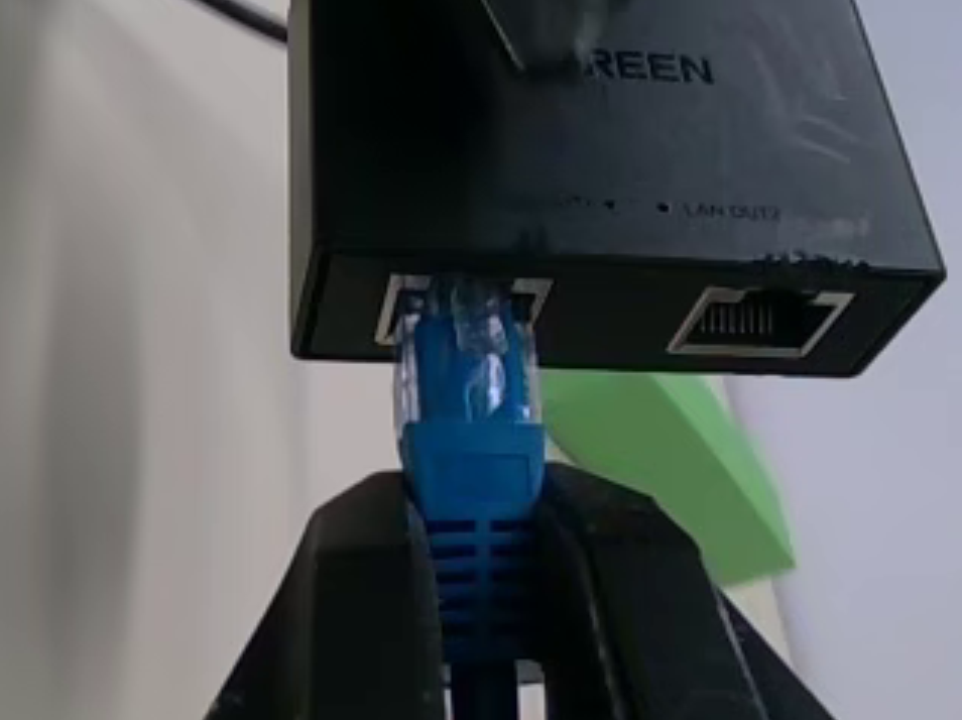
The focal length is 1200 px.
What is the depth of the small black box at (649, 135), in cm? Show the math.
Real span ~ 5.9 cm
Endpoints: (294, 122), (898, 145)
Apparent span = sqrt((898 - 294)**2 + (145 - 122)**2) = 604 px
Distance = focal length * real span / apparent span = 1200 * 5.9 / 604 = 11.7 cm
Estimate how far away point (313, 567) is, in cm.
7.8
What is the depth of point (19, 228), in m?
0.23
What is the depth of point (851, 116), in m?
0.12
